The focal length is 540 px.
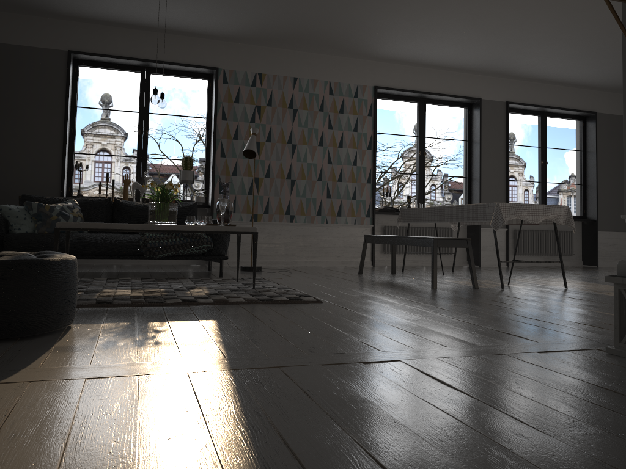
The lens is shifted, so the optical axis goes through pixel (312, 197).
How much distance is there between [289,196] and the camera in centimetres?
741

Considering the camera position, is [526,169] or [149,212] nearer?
[149,212]

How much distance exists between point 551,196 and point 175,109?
106 feet

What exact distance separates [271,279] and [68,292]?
2927 millimetres

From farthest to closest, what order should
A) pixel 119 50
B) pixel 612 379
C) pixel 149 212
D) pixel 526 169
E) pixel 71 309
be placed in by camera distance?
pixel 526 169 → pixel 119 50 → pixel 149 212 → pixel 71 309 → pixel 612 379

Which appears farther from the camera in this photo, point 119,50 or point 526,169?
point 526,169

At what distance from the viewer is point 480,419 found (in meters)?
1.41

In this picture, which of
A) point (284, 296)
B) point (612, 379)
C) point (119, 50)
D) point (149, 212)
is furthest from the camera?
point (119, 50)

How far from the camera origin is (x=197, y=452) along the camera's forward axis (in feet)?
3.81

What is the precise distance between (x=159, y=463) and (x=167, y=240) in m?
4.27

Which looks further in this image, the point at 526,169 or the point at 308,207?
the point at 526,169

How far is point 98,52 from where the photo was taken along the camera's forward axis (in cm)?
673

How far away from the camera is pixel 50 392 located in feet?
5.11

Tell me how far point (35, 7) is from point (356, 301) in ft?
17.1

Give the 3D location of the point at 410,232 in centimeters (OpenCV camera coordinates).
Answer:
(147, 53, 816)

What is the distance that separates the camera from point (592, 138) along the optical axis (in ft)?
30.2

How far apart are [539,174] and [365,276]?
15.3 feet

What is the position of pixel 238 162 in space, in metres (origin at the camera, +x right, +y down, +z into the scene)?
(-0.99, -0.47, 7.22)

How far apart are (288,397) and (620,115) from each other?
9.71 meters

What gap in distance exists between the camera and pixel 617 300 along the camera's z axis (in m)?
2.25

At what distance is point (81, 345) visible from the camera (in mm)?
2184

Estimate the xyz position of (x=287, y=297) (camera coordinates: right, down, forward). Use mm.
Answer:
(-178, 685, 3699)

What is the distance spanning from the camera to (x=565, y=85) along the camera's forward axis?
8.98 m
